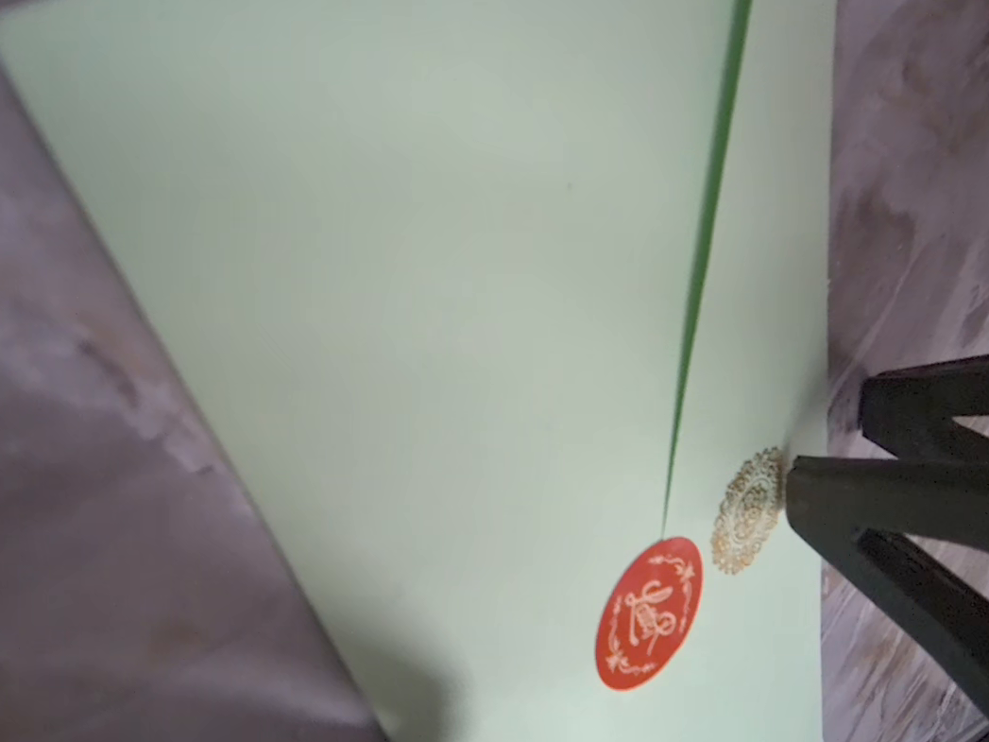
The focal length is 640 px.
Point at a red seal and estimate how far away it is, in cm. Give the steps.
Position in the image: (653, 605)
Opposite edges: (612, 688), (687, 539)
Apparent span = √((687 − 612)² + (688 − 539)²) = 167 px
Real span ≈ 3.1 cm
Distance = focal length × real span ÷ apparent span = 640 × 3.1 ÷ 167 = 11.9 cm
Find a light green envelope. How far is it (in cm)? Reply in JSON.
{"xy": [376, 116], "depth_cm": 6.7}
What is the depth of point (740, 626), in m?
0.147
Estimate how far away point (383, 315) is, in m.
0.074
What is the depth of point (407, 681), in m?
0.095
